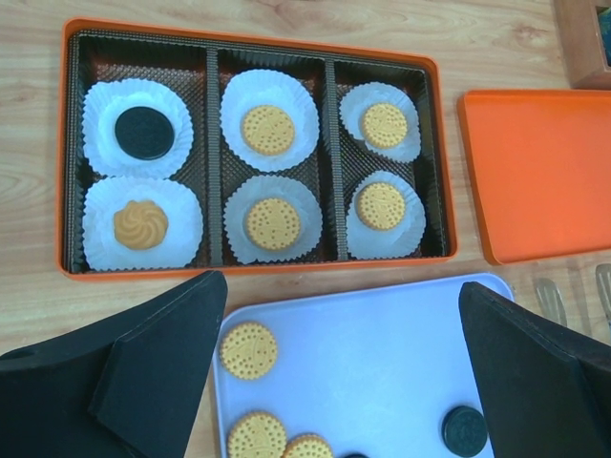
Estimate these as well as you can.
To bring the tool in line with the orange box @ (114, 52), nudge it left.
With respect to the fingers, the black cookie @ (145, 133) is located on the left.
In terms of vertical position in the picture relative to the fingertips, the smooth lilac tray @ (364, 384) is further down.
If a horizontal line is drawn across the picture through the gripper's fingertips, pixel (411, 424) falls below it.
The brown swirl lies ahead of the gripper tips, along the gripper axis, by 14 centimeters.
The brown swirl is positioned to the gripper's left.
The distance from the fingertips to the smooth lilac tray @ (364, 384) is 27 centimeters.
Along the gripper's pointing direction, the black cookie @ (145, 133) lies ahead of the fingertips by 20 centimeters.
